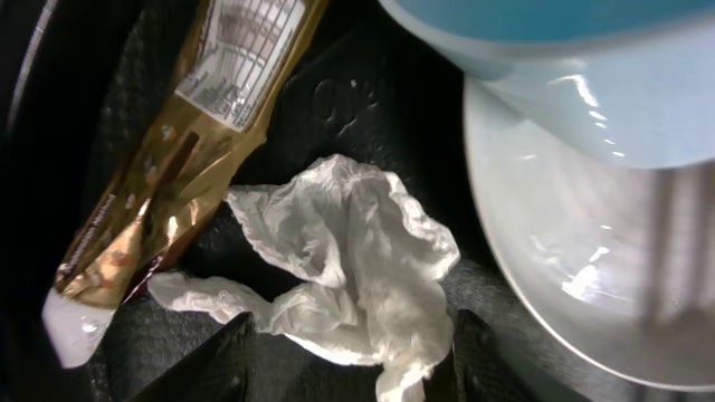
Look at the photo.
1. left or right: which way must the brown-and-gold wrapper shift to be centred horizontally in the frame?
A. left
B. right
B
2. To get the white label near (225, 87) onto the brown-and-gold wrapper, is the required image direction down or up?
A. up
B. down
B
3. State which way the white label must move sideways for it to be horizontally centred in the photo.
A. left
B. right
B
